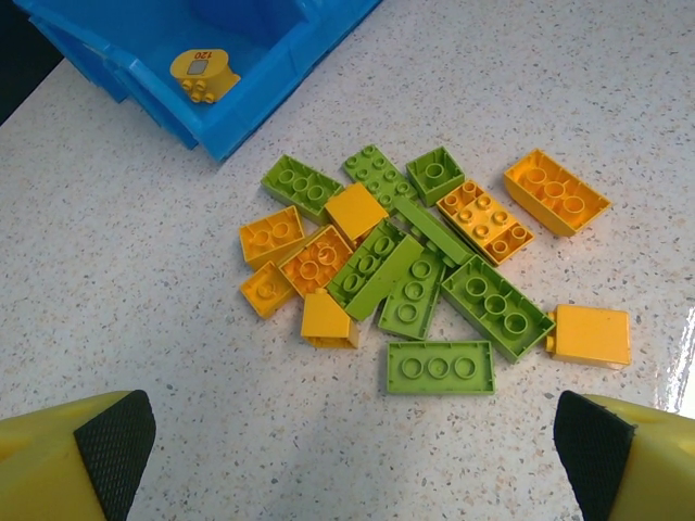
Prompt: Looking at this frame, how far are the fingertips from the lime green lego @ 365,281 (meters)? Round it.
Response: About 0.19 meters.

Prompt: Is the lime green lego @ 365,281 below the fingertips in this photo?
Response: No.

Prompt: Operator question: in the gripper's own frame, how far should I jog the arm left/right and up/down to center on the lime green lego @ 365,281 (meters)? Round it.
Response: 0.01 meters right and 0.07 meters down.

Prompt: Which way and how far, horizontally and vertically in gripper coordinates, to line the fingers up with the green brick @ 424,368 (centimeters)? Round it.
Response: 4 centimeters right and 11 centimeters down.

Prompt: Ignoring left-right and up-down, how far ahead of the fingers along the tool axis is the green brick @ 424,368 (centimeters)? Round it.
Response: About 14 centimeters.

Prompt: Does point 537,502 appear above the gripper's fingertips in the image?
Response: No.

